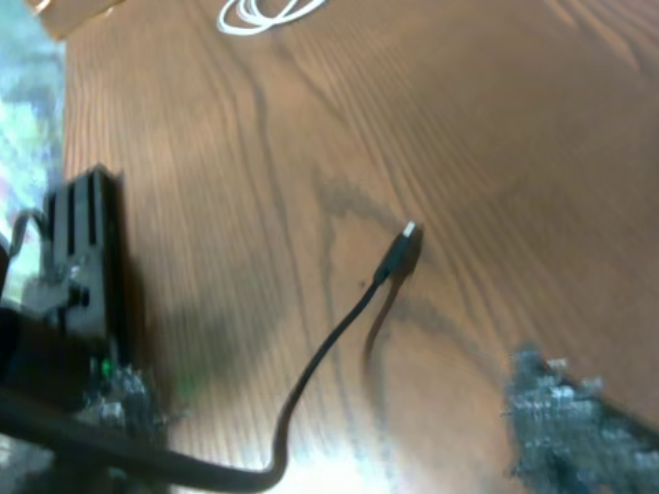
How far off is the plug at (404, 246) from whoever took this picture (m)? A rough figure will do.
The depth is 0.28 m.

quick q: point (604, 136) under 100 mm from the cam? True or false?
false

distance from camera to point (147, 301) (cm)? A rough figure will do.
I'd say 32 cm.

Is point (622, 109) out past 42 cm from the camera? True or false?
false

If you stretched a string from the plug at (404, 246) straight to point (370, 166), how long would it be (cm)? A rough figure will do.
Looks like 7 cm.

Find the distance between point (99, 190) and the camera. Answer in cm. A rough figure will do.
The camera is 37 cm from point (99, 190).

